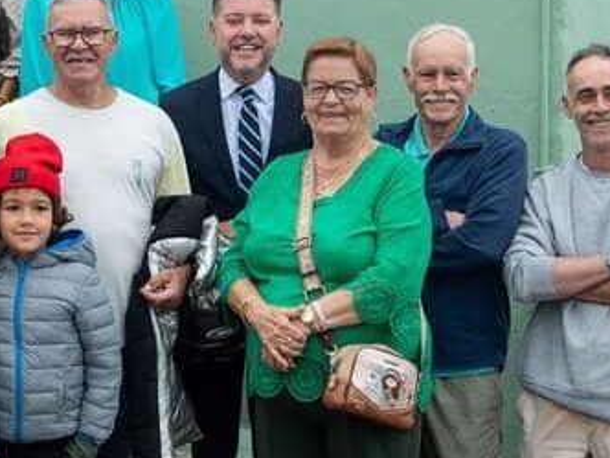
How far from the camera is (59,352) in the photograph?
4.15m

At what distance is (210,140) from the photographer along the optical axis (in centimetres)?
485

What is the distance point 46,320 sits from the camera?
13.6 feet

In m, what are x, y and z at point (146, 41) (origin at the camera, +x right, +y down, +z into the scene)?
(-0.51, -0.60, 5.25)

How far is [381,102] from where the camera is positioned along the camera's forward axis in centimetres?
567

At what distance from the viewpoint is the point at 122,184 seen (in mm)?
4480

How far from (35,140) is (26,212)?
221 mm

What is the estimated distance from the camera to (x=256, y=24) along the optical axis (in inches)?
189

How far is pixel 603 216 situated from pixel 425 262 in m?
0.61

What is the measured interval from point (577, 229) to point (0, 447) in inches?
65.4

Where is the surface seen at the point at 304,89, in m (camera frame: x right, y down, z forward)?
(-0.01, -0.37, 4.40)

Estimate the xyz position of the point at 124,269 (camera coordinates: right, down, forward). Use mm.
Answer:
(-493, 111, 4481)

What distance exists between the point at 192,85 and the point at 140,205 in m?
0.57

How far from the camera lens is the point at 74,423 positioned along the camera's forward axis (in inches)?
166

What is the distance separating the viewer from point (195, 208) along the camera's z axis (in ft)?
14.9

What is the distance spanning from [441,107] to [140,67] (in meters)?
1.12

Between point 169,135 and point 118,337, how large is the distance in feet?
2.20

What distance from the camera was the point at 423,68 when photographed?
15.0 feet
